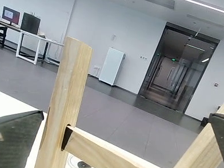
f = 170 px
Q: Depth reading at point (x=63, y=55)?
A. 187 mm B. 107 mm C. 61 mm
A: A
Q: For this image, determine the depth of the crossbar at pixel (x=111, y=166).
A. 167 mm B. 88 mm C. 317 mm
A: A
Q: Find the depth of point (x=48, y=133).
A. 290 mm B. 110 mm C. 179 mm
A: C
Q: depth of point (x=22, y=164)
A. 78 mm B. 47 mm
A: A
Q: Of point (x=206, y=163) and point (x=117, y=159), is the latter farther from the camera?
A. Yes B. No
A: A
